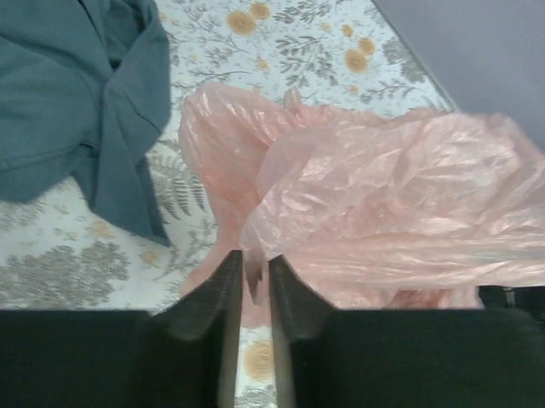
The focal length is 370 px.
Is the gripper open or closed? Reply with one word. Closed
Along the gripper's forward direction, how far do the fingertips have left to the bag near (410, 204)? 3.3 centimetres
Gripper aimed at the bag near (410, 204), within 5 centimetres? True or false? false
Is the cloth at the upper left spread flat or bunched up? Bunched up, with folds
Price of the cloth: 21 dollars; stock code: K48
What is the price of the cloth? The cloth costs 21 dollars.
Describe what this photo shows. A dark gripper is pinching a crumpled, translucent pale pink plastic bag above a surface with a floral pattern. A dark teal cloth lies at the upper left, and a plain grey surface fills the upper right corner.
